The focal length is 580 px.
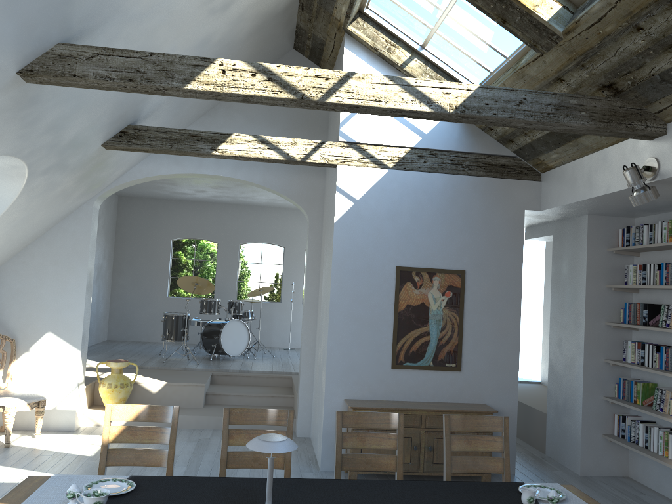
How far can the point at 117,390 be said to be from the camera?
7101 mm

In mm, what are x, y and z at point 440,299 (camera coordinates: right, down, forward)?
(1080, 494, 6040)

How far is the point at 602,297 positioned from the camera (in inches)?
247

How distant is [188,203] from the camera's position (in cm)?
1211

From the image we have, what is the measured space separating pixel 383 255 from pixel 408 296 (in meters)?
0.50

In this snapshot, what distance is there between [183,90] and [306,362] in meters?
4.07

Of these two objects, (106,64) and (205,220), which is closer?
(106,64)

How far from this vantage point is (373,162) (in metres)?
6.05

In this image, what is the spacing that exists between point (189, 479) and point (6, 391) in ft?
13.6

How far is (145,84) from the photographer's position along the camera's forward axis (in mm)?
3864

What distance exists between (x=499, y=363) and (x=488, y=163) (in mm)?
2123

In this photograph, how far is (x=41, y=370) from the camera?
6733mm

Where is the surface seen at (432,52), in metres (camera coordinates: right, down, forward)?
(0.99, -2.06, 6.00)

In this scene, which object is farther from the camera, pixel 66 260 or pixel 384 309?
pixel 66 260

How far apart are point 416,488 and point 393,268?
9.84 feet

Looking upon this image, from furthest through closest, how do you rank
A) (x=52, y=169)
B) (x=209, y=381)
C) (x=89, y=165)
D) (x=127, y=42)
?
(x=209, y=381) > (x=89, y=165) > (x=52, y=169) > (x=127, y=42)

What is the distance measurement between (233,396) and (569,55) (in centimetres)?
590

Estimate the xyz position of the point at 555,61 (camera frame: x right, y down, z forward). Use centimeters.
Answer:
(167, -145, 444)

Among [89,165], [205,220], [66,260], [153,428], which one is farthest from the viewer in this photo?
[205,220]

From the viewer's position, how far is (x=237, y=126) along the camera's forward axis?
7156 mm

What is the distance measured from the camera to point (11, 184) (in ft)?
17.3

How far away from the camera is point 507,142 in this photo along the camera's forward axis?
6.10m

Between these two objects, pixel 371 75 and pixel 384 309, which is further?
pixel 384 309
